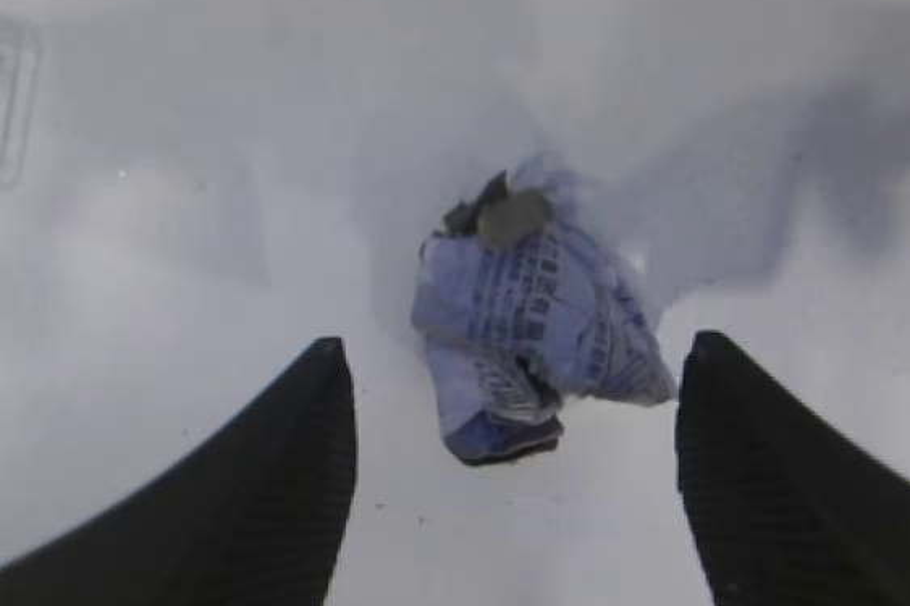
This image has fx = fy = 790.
The crumpled paper is roughly 0.041 m across.
The distance from the camera to the crumpled paper is 0.122 m.
